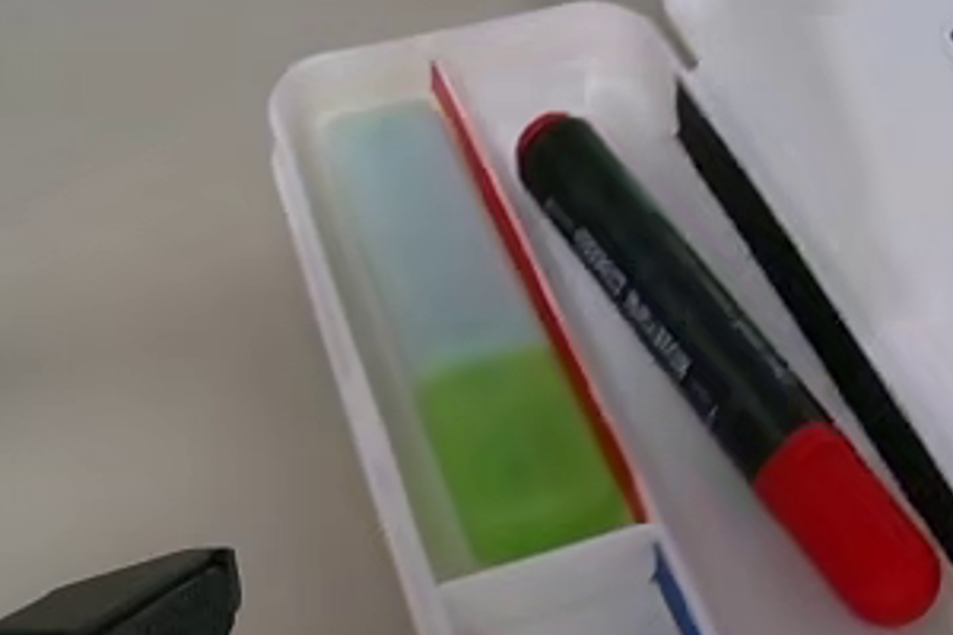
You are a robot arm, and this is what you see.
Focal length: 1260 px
the red marker physical width (mm): 17
the red marker z-depth (mm): 223
